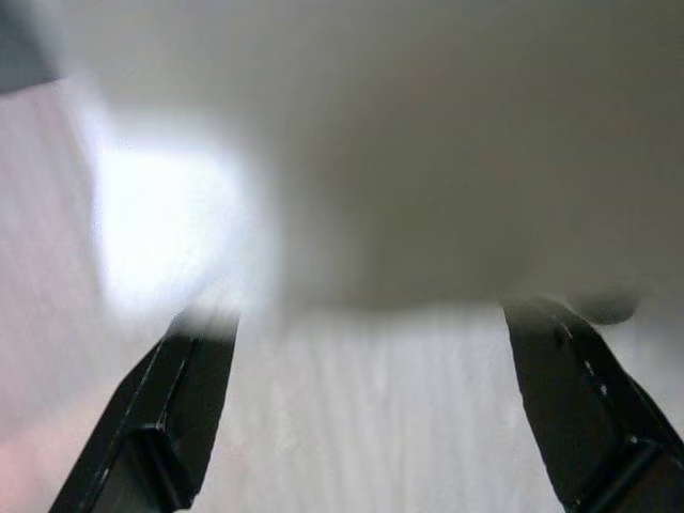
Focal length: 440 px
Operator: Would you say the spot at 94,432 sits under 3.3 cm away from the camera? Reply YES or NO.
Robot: NO
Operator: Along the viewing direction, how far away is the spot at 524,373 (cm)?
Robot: about 9.9 cm
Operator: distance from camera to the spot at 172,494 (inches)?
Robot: about 3.0 in
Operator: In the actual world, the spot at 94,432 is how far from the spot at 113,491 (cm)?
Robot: about 0.9 cm
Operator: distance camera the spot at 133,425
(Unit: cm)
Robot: about 6.6 cm
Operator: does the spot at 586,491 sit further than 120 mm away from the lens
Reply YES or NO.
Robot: NO
